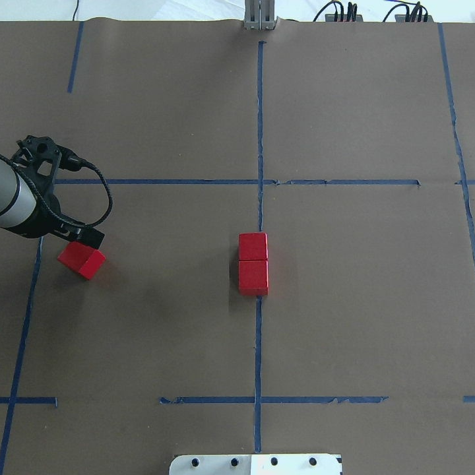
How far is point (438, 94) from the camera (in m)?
0.974
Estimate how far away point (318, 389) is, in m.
0.763
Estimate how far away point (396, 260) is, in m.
0.846
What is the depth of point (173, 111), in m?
0.954
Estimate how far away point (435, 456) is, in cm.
73.0
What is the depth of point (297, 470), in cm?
70.5
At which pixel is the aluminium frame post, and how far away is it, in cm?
(258, 14), 99.2 cm
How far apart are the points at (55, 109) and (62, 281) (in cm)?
37.2
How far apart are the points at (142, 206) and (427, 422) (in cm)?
62.9
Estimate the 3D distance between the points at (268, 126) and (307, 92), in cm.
11.9
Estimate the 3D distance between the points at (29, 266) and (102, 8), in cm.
73.9
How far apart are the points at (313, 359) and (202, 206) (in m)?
0.350
